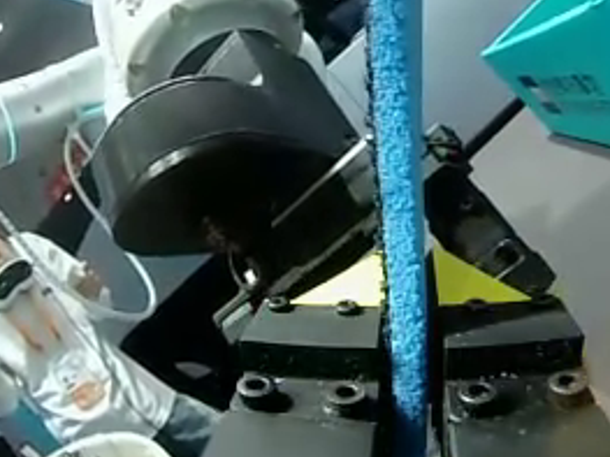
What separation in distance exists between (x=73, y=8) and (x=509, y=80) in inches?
272.20

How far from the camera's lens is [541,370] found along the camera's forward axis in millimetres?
76

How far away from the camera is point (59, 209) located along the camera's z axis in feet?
10.29

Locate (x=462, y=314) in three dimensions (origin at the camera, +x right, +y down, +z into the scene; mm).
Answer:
(28, 17, 87)

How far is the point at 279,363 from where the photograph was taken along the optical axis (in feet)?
0.28

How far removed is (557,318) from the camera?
8.0 centimetres

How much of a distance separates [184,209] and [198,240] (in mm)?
27

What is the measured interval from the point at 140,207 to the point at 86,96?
57.3 centimetres

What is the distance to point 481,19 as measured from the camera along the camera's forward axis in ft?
7.38

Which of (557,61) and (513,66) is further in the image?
(513,66)

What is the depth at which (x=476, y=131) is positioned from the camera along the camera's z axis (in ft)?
8.07

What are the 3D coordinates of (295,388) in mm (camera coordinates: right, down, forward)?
(-3, 28, 81)

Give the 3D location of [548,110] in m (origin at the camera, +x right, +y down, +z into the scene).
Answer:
(0.266, -0.122, 0.480)

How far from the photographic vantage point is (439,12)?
2271 mm

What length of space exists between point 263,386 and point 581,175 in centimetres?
43.3

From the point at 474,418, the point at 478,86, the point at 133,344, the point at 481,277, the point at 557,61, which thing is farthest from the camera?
the point at 133,344

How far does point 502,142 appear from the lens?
0.75 meters

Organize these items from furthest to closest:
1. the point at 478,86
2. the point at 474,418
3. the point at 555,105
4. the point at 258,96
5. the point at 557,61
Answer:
the point at 478,86
the point at 555,105
the point at 557,61
the point at 258,96
the point at 474,418

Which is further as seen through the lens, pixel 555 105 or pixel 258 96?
pixel 555 105

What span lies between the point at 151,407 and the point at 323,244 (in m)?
1.34

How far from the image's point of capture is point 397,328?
83 millimetres

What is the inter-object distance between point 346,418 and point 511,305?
0.04m
